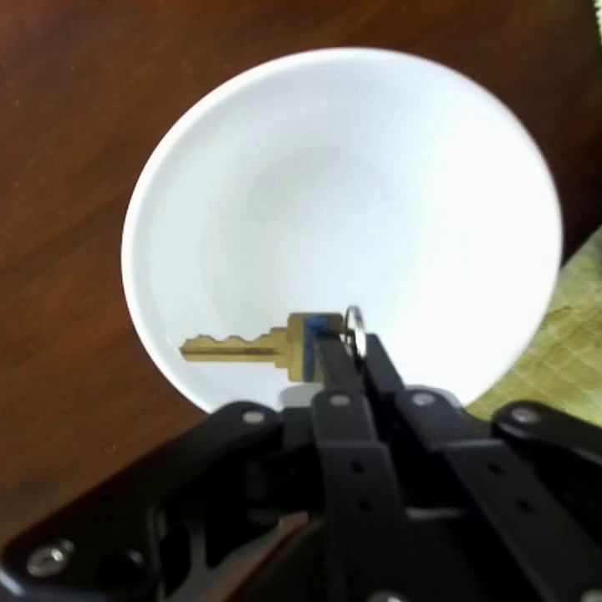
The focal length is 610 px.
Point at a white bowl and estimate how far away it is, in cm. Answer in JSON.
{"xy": [346, 182], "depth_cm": 20.4}
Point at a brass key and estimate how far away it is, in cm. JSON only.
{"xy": [279, 348], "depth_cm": 16.5}
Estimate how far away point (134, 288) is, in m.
0.20
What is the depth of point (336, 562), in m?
0.08
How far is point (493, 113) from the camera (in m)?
0.17
